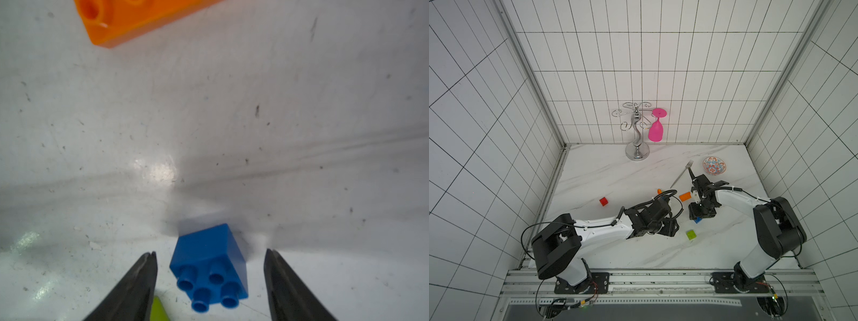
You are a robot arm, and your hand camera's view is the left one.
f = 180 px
Along the direction of approach, how far does the long orange brick @ x=137, y=19 lie ahead of the tips?
A: 2.2 cm B: 1.2 cm
Answer: B
left or right to line up w/ the long orange brick @ x=137, y=19?
A: right B: left
Answer: B
In the camera on the hand, the long orange brick @ x=137, y=19 is how much up or down from the gripper center line?
A: down by 10.0 cm B: up by 10.0 cm
Answer: B
